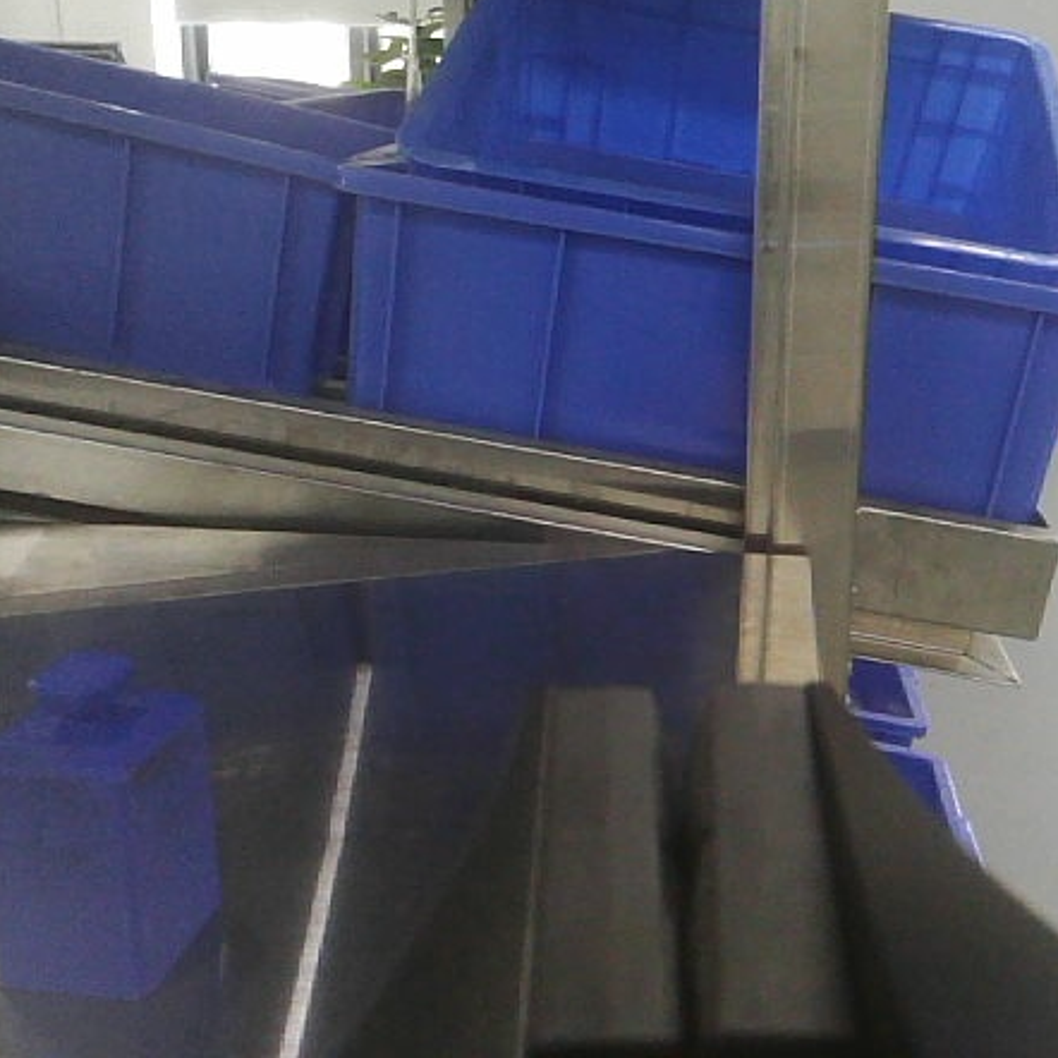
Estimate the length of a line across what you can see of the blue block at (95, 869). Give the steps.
Physical span ~ 9.3 cm
Edge pixels: (77, 654), (106, 995)
Span in pixels = sqrt((106 - 77)**2 + (995 - 654)**2) = 342 px
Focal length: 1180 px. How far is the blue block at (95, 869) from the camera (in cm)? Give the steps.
Distance from the camera = focal length * physical span / span in pixels = 1180 * 9.3 / 342 = 32.1 cm
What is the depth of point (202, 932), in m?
0.349
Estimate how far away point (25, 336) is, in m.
0.782
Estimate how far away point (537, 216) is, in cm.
69.8
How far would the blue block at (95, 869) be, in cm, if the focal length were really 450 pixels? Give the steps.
Distance from the camera = focal length * physical span / span in pixels = 450 * 9.3 / 342 = 12.2 cm
